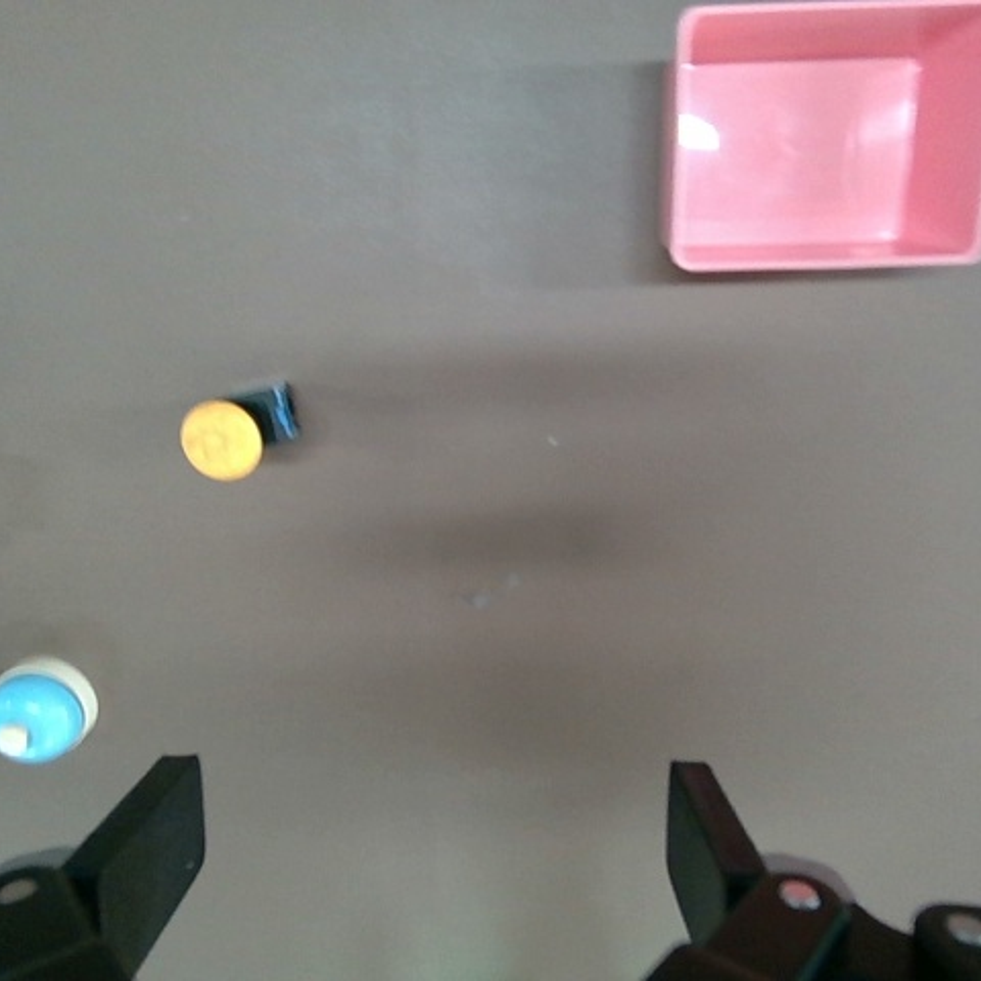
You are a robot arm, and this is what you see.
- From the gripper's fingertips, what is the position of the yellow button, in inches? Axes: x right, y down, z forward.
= (-4.9, -3.5, 8.7)
